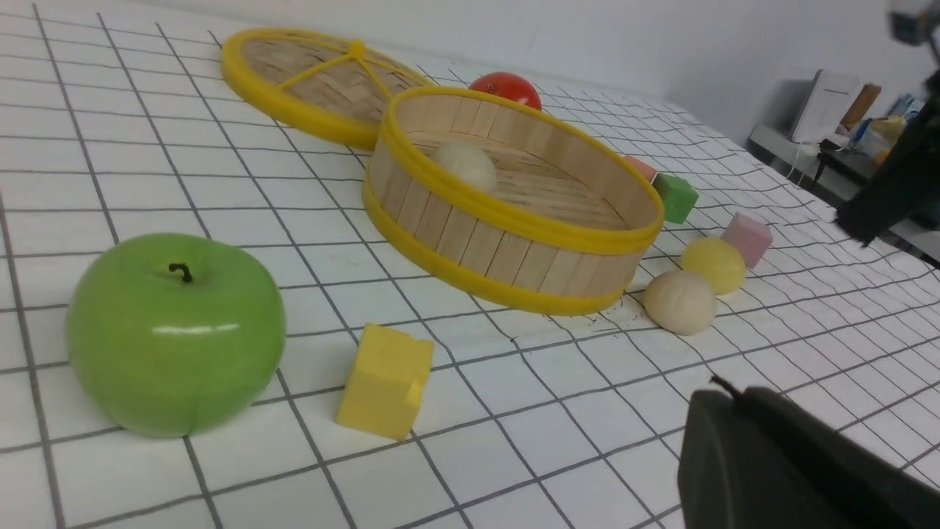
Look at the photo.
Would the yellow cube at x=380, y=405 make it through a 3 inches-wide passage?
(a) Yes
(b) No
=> (a) Yes
